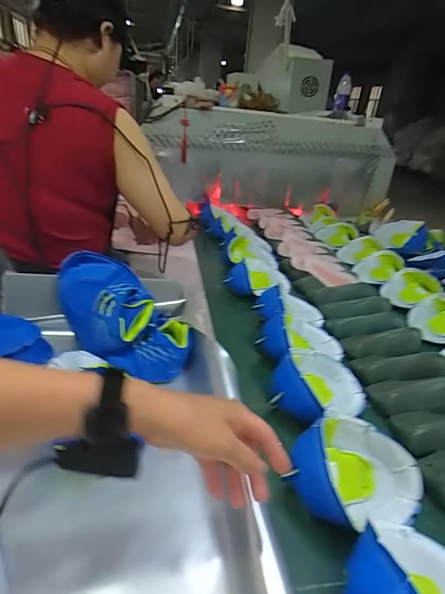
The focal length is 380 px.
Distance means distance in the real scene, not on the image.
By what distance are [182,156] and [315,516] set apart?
5.414ft

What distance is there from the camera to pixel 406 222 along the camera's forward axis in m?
1.684

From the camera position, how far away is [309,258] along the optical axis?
129.5 centimetres

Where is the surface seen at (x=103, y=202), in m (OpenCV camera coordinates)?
(-0.287, -0.229, 0.921)

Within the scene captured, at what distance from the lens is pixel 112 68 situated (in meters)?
0.935

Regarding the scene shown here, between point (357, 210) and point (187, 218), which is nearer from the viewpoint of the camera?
point (187, 218)

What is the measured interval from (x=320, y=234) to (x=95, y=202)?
1134 millimetres

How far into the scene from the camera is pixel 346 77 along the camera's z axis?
1912 millimetres

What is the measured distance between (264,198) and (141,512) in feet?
5.672

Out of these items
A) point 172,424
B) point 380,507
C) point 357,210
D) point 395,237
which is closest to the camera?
point 172,424

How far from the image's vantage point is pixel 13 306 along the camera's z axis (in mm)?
799

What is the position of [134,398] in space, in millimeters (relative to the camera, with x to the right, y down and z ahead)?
(-73, 85, 319)

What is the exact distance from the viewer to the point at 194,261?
1362 mm

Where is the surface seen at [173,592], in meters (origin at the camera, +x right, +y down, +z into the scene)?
(-0.055, 0.330, 0.427)

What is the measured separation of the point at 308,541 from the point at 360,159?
1.910m

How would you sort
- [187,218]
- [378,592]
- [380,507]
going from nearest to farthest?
1. [378,592]
2. [380,507]
3. [187,218]

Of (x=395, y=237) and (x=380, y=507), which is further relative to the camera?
(x=395, y=237)

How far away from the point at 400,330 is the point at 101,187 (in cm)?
81.3

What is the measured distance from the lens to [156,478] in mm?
552

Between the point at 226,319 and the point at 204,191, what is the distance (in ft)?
3.591

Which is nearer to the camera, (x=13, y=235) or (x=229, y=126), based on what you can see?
(x=13, y=235)

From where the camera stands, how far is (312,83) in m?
2.485

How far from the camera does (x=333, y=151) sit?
195.9 centimetres
